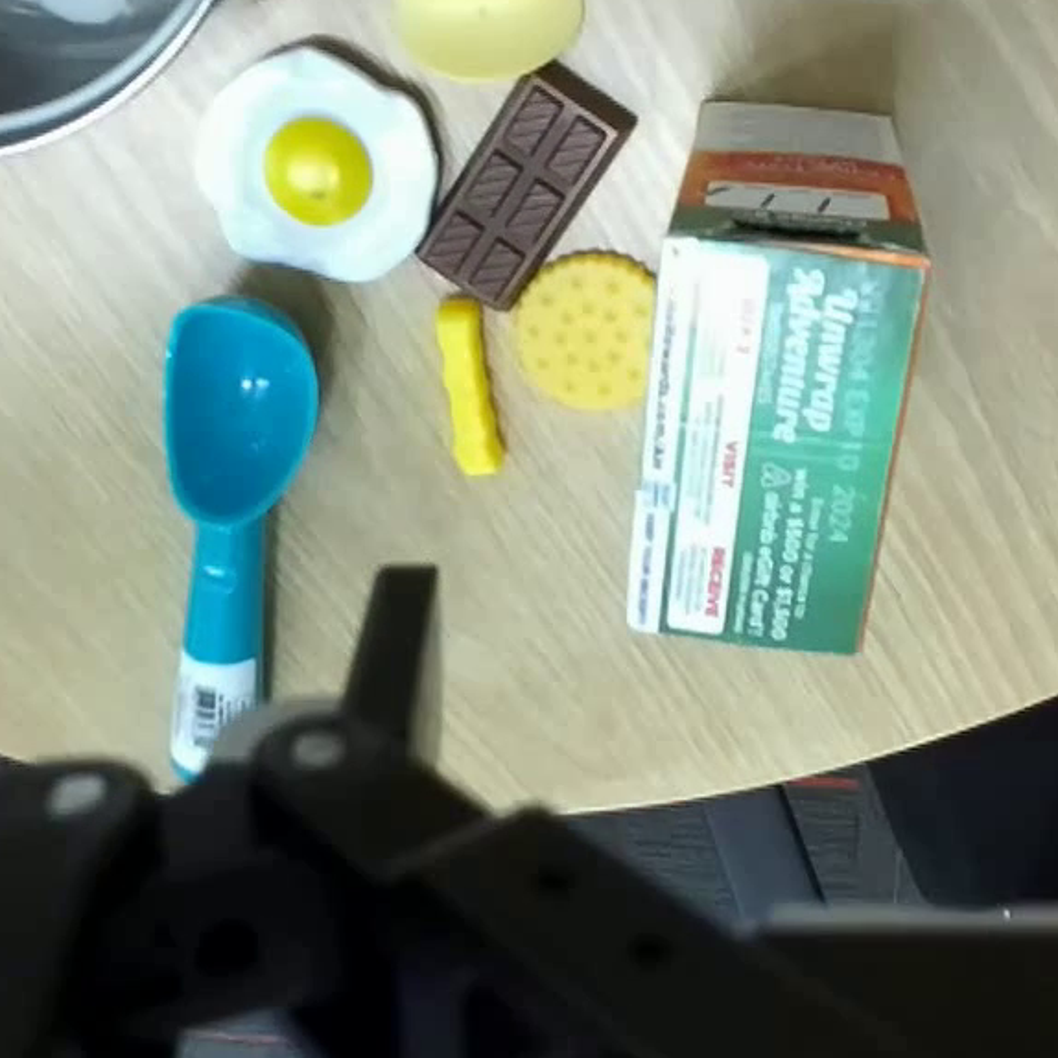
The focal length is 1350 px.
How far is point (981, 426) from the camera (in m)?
0.39
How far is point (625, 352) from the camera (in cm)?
39.0
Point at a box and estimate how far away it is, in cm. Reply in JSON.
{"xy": [776, 443], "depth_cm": 26.9}
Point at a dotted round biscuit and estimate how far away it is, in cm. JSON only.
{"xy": [587, 334], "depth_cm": 38.9}
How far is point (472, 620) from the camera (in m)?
0.44
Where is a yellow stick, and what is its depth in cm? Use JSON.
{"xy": [469, 389], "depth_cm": 39.6}
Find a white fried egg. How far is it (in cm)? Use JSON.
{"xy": [321, 166], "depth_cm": 37.1}
